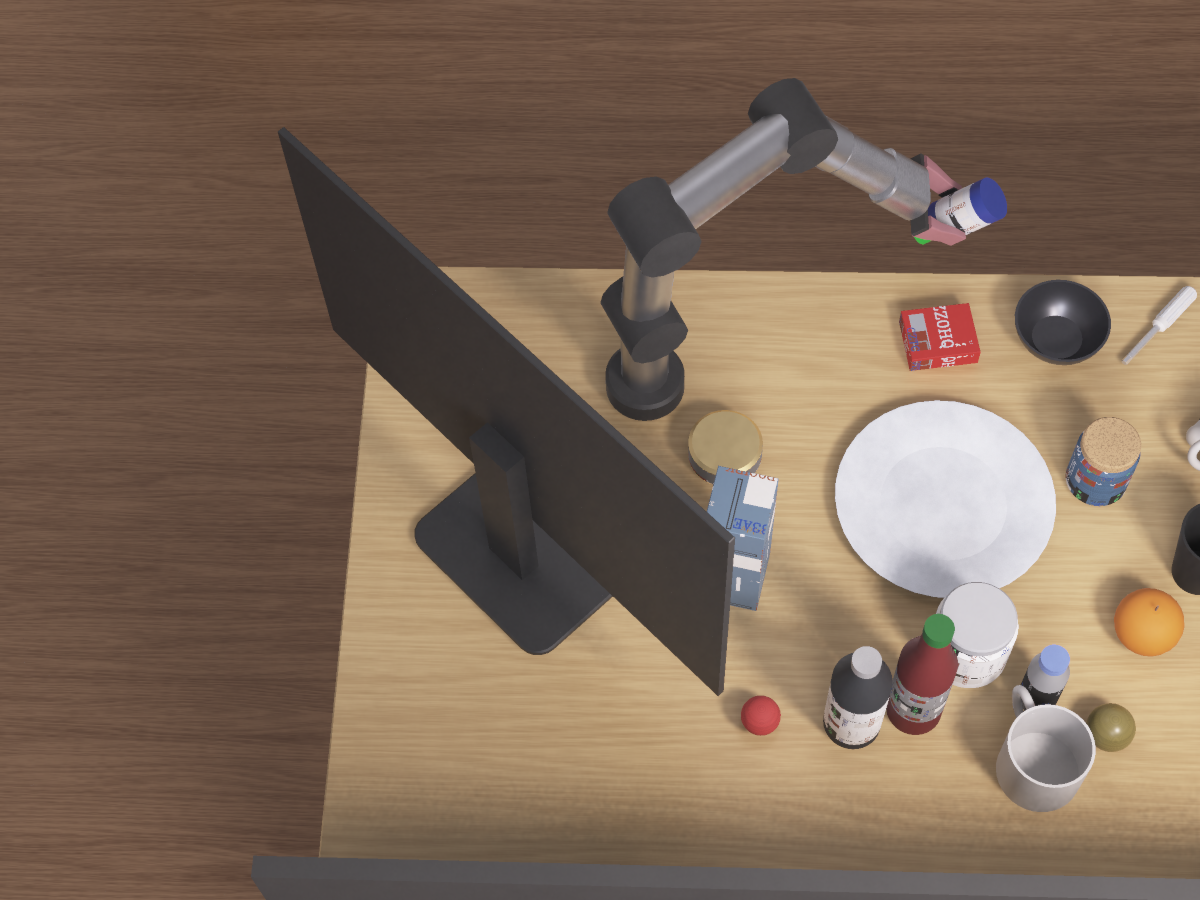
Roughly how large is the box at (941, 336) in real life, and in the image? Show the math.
Physical size ~ 8.5 cm
Endpoints: (903, 341), (975, 332)
Apparent size = sqrt((975 - 903)**2 + (341 - 332)**2) = 73 px
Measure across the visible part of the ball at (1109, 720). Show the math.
Physical size ~ 5.1 cm
Endpoints: (1103, 704), (1121, 749)
Apparent size = sqrt((1121 - 1103)**2 + (749 - 704)**2) = 48 px
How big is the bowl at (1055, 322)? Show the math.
Physical size ~ 10.9 cm
Endpoints: (1015, 322), (1110, 322)
Apparent size = 1110 - 1015 = 95 px
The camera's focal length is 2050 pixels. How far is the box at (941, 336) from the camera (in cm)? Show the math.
Depth = focal length * physical size / apparent size = 2050 * 8.5 / 73 = 238.7 cm
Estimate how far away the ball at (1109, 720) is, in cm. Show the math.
Depth = focal length * physical size / apparent size = 2050 * 5.1 / 48 = 217.8 cm
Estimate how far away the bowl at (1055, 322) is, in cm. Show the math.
Depth = focal length * physical size / apparent size = 2050 * 10.9 / 95 = 235.2 cm
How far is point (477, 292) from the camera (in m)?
2.47
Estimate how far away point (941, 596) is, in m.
2.25
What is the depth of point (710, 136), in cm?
339.2
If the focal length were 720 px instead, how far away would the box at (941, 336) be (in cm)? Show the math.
Depth = focal length * physical size / apparent size = 720 * 8.5 / 73 = 83.8 cm
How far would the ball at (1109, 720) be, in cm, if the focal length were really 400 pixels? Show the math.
Depth = focal length * physical size / apparent size = 400 * 5.1 / 48 = 42.5 cm
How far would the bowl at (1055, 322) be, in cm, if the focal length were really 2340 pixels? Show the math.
Depth = focal length * physical size / apparent size = 2340 * 10.9 / 95 = 268.5 cm
